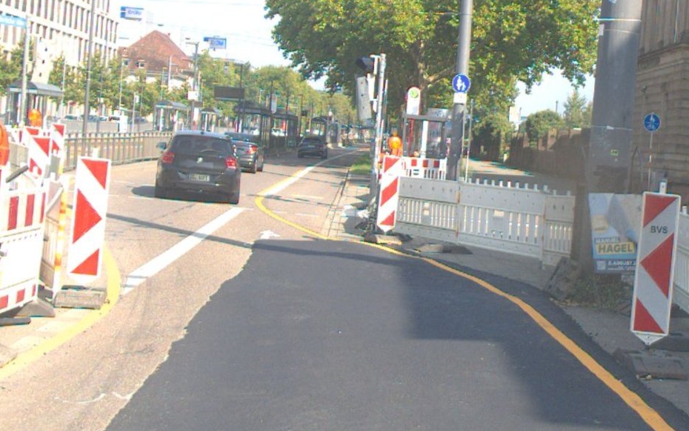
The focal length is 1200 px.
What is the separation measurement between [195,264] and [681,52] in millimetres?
29629

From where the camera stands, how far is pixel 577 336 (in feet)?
31.5

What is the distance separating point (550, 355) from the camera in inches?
346

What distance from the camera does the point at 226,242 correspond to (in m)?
17.7

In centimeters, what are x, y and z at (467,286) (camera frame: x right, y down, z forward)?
(130, 72, 1272)

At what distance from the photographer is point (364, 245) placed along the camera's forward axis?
17.4 meters

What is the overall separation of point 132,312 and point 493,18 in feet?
150

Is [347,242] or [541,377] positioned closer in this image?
[541,377]

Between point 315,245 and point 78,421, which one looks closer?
point 78,421

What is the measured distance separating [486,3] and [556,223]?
1788 inches

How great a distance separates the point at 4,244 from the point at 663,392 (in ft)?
16.0

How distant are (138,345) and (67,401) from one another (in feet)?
6.17

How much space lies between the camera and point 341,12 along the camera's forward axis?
54689 mm

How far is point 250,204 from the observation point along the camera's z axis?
26126mm

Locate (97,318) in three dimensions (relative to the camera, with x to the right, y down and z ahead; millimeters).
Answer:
(-2108, 839, 10590)

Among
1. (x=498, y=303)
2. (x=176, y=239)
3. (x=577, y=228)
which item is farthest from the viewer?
(x=176, y=239)

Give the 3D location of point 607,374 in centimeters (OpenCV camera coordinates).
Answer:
(180, 104, 814)

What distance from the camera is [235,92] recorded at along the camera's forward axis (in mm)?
68243

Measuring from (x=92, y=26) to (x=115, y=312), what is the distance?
23746mm

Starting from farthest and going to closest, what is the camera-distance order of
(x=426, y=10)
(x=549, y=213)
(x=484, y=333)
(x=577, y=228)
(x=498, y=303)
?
(x=426, y=10)
(x=549, y=213)
(x=577, y=228)
(x=498, y=303)
(x=484, y=333)

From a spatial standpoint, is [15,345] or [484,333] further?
[484,333]

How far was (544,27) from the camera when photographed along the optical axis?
208ft

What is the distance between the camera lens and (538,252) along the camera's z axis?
1648 cm
